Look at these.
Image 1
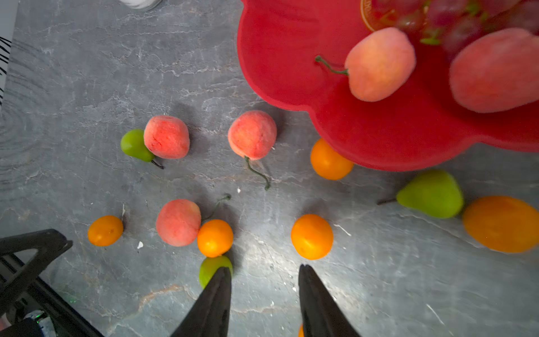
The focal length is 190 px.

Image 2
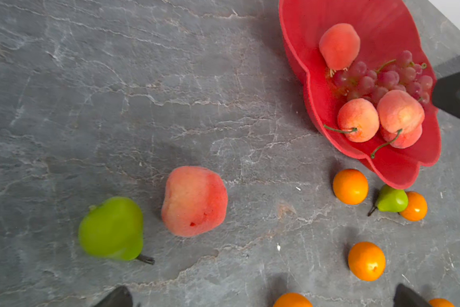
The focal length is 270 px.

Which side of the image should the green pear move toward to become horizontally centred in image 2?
right
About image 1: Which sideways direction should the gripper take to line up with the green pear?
right
